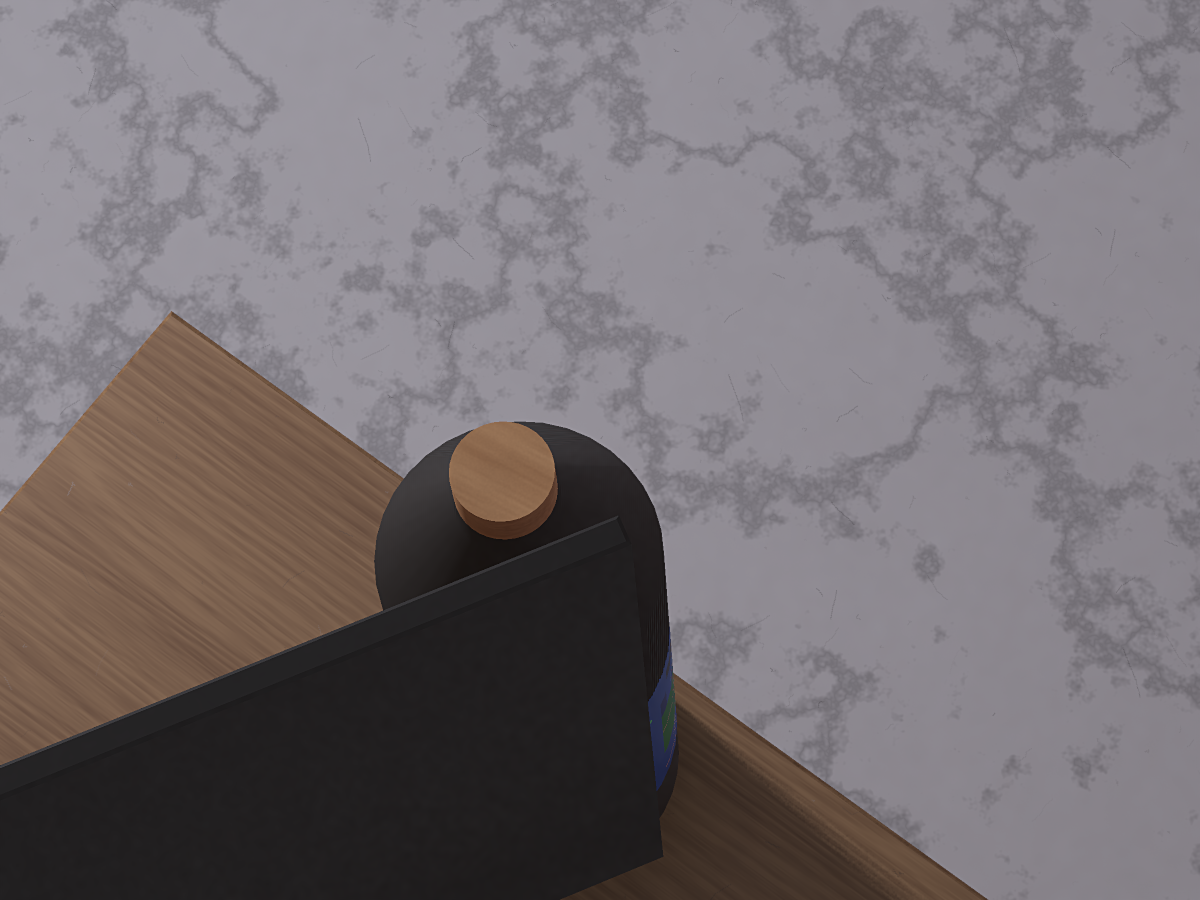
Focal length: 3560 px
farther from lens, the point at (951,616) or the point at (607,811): The point at (951,616)
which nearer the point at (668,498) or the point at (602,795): The point at (602,795)
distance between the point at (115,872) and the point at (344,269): 1428 mm
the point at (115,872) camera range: 917 mm
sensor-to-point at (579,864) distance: 1107 mm
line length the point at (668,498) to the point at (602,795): 1223 mm
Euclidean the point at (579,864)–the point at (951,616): 1145 mm
